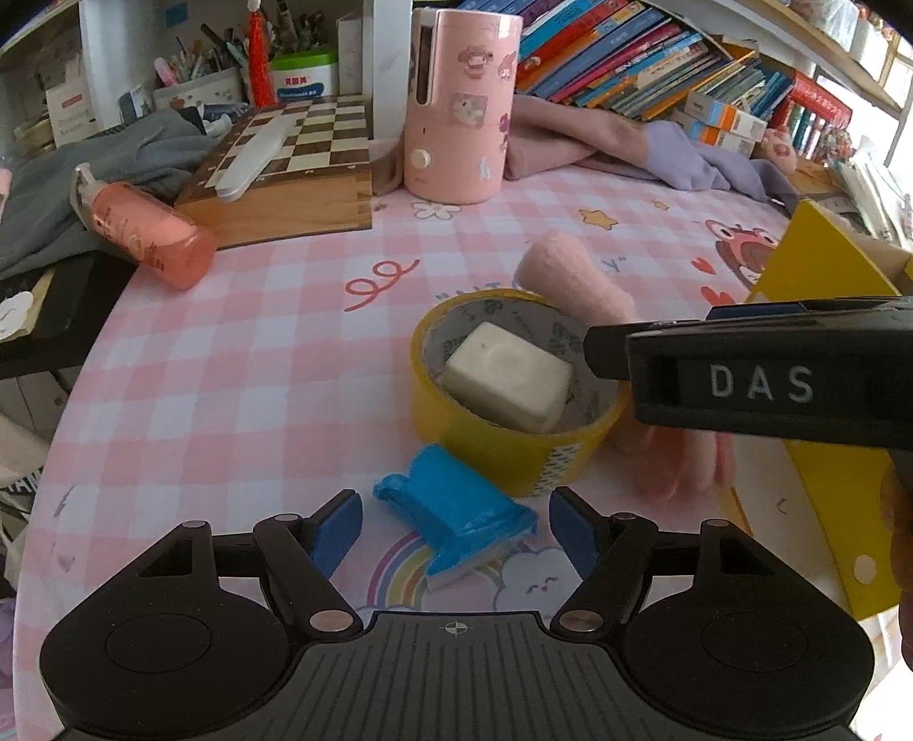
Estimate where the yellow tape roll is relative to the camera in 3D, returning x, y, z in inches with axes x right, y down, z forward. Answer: (0.7, 0.7, 5.7)
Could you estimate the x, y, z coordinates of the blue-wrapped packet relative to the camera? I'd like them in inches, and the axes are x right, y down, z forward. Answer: (-0.1, 1.5, 5.7)
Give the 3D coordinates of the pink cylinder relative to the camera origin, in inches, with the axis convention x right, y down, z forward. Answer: (0.1, -8.0, 10.1)
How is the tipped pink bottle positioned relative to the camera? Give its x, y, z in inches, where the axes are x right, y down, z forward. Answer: (-7.6, -4.0, 8.1)
